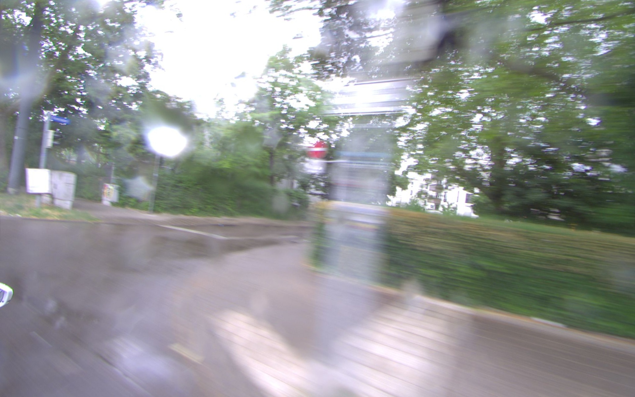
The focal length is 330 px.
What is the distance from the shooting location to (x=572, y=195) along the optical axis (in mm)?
16881

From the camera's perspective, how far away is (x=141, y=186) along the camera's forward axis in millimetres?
15575

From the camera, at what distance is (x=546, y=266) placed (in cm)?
516

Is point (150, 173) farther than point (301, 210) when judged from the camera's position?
No

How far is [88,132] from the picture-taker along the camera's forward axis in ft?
61.5

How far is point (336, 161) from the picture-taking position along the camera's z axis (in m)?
27.1

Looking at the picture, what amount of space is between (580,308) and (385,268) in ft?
10.1

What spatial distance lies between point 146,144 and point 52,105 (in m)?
8.93

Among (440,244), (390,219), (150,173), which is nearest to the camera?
(440,244)

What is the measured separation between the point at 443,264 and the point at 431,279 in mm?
332

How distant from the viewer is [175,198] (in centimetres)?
1643

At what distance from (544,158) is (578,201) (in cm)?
455

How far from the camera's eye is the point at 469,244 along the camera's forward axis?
5699mm

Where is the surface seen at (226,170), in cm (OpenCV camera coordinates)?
(-517, -199, 1829)

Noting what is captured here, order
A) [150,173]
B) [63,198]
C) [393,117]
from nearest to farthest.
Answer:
[393,117] < [63,198] < [150,173]

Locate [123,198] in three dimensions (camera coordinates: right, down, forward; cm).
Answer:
(-983, -44, 1645)

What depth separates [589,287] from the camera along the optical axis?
4.90 m

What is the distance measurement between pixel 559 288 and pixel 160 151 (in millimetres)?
15829

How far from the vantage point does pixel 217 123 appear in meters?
21.9

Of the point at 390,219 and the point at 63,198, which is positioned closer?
the point at 390,219

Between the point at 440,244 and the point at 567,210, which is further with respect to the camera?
the point at 567,210

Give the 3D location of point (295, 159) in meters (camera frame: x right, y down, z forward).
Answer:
(-1.86, -3.68, 26.22)

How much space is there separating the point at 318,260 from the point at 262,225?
11814mm
